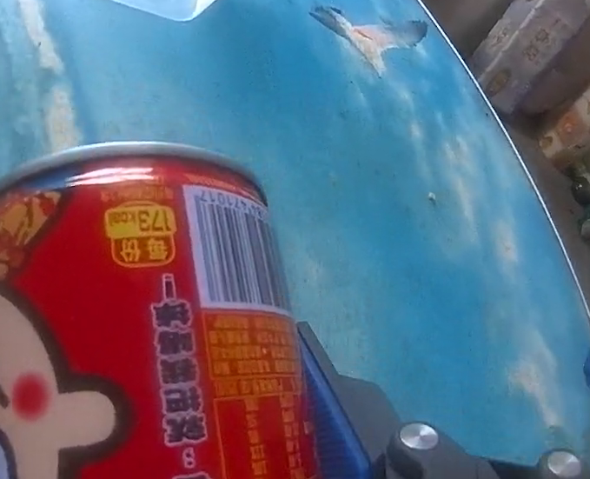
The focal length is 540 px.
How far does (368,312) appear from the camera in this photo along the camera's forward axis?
0.607 ft

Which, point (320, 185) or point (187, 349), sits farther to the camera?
point (320, 185)

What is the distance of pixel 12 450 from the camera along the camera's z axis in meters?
0.068

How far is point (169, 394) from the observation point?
0.073 m

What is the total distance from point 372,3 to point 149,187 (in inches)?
10.11

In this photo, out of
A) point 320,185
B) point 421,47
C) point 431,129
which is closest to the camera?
point 320,185

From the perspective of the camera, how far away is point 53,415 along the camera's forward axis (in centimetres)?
6.9

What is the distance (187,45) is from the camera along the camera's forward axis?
0.634 ft

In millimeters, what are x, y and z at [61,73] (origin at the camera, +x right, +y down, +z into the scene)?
(-74, -55, 156)

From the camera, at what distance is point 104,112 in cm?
15.9

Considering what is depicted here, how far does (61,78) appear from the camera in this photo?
155mm

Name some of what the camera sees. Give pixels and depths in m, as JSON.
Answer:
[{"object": "beach-print table", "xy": [440, 188], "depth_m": 0.243}]

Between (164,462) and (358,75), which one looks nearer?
(164,462)

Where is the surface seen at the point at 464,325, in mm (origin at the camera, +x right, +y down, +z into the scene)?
(72, 35, 213)

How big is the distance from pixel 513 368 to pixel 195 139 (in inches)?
6.63

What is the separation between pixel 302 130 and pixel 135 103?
68 mm

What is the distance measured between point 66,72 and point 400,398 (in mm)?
157

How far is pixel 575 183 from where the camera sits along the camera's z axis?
152.5 centimetres
